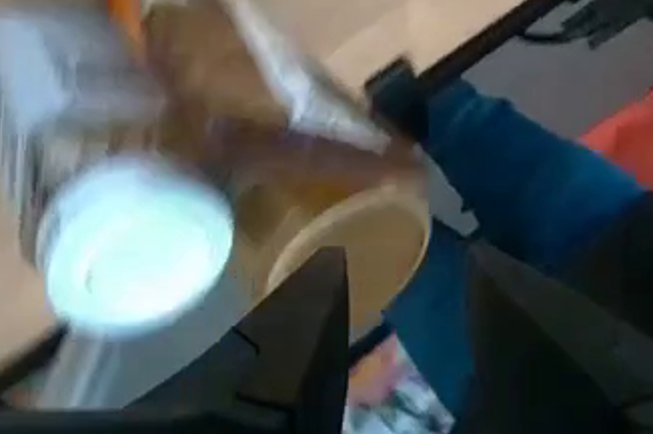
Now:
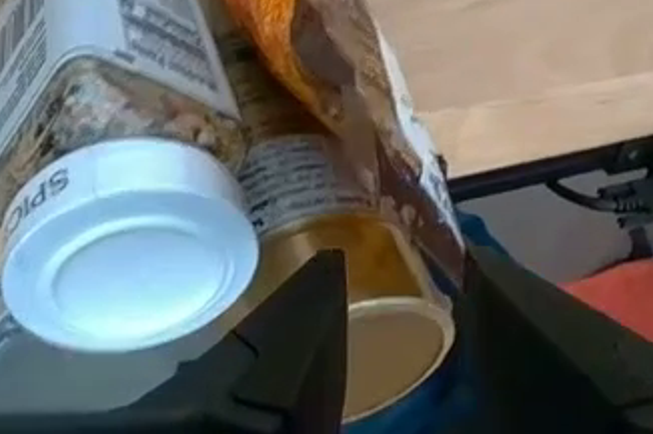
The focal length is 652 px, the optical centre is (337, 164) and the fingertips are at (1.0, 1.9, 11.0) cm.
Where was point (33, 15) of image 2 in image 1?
out of view
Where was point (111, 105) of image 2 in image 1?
[72, 151]
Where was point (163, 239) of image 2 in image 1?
[148, 229]
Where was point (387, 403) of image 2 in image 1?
[398, 290]
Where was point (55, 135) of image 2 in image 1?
[46, 187]
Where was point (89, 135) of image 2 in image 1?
[68, 175]
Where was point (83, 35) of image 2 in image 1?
[35, 108]
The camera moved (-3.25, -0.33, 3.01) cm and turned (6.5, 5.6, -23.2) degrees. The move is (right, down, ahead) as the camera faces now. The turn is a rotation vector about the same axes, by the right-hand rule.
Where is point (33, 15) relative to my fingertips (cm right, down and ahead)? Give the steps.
Match in image 1: out of view, so can't triangulate
Depth ≈ 14.1 cm
Right of the camera = (x - centre x) · depth / focal length = (33 - 337) · 14.1 / 652 = -6.6 cm
Down from the camera = (y - centre y) · depth / focal length = (15 - 164) · 14.1 / 652 = -3.2 cm
Offset = (right, down, depth) - fingertips = (-6.6, -3.2, 14.1) - (1.0, 1.9, 11.0) = (-7.6, -5.1, 3.1) cm
Is that point where the fingertips would close? no
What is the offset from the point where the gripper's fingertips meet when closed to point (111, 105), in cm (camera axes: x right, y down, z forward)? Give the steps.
Match in image 1: (72, 151)
Lens distortion: small
With the camera's turn undone = (72, 151) rotated by (-6.5, -5.6, 23.2) degrees = (11, 103)
Disparity in x = 11 - 111 = -100 px
Pixels from centre = 11 - 337 = -326 px
Depth = (focal length · move right - pixels from centre · move ahead) / disparity = (652 · (-3.25) - (-326) · 3.01) / (-100) = (-2119 - (-981.26)) / (-100) = -1137.74 / (-100) = 11.4 cm
Right of the camera = (x - centre x) · depth / focal length = (111 - 337) · 11.4 / 652 = -4.0 cm
Down from the camera = (y - centre y) · depth / focal length = (105 - 164) · 11.4 / 652 = -1.0 cm
Offset = (right, down, depth) - fingertips = (-4.0, -1.0, 11.4) - (1.0, 1.9, 11.0) = (-5.0, -2.9, 0.4) cm
Is that point where the fingertips would close? no
